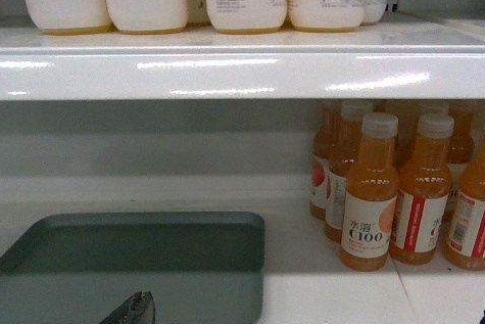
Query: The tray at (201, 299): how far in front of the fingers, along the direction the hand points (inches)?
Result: The tray at (201, 299) is 10.9 inches ahead.
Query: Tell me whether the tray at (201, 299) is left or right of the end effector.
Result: My answer: left.
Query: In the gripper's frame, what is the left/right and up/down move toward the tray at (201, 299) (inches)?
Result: Move 4.0 inches to the left and 10.1 inches down.
